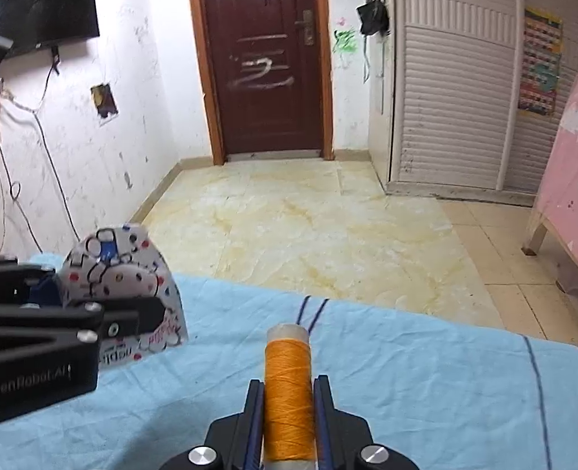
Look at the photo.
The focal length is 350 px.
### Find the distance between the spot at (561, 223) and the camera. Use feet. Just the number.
4.0

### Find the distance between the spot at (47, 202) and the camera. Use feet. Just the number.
3.7

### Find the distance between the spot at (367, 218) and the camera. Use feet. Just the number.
6.0

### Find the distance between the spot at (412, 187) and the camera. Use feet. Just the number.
6.6

